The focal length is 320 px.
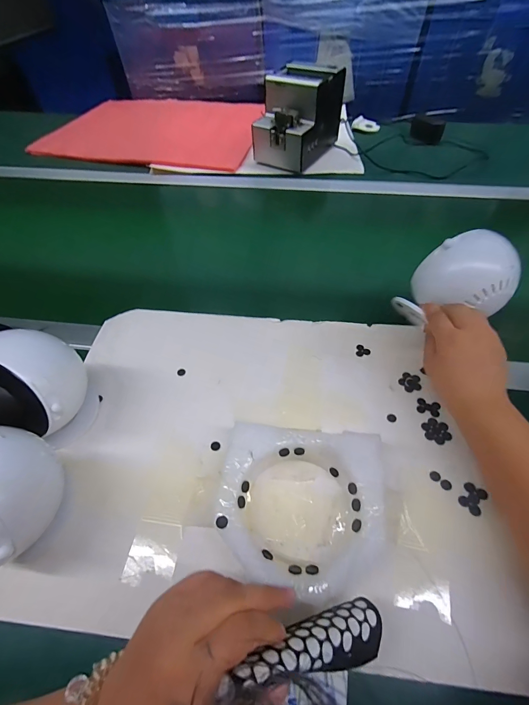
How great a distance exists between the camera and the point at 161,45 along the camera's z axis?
884 millimetres

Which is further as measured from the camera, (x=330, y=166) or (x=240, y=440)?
(x=330, y=166)

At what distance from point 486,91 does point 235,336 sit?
1.070m

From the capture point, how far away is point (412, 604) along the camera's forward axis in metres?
0.266

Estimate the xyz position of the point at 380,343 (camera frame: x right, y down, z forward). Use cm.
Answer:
(15.4, -1.2, 42.5)

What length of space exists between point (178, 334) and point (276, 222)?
3.011 ft

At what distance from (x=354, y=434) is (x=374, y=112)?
104.2 cm

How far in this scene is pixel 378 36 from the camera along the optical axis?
83.0 centimetres

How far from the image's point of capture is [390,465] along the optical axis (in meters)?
0.330

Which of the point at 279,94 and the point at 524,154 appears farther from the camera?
the point at 524,154

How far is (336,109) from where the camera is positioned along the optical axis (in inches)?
28.55

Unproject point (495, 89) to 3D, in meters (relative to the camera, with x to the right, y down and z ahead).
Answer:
(0.642, -0.729, 0.888)

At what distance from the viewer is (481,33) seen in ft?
2.649

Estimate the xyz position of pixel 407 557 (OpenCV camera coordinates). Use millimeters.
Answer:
(127, 183, 285)

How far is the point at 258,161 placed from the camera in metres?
0.740

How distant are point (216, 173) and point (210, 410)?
0.592 m

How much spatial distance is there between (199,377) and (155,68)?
102.1 centimetres

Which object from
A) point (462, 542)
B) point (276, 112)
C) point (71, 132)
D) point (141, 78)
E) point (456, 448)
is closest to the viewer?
point (462, 542)

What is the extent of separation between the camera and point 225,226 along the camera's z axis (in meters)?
1.231

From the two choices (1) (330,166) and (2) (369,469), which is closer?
(2) (369,469)

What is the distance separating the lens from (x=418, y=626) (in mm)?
257

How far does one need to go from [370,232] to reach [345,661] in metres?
1.172

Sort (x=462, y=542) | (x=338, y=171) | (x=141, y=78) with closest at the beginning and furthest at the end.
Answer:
(x=462, y=542) < (x=338, y=171) < (x=141, y=78)
